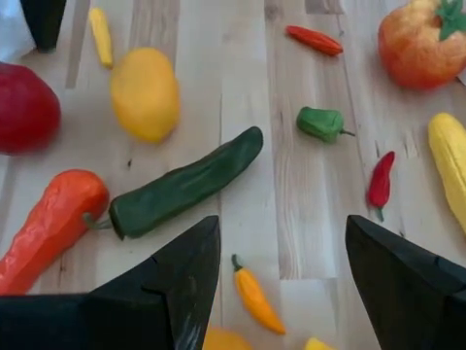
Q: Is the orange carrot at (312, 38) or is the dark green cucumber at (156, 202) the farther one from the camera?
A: the orange carrot
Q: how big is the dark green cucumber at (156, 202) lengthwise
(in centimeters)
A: ~12.0cm
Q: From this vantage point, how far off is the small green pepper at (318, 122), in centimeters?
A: ~26.1cm
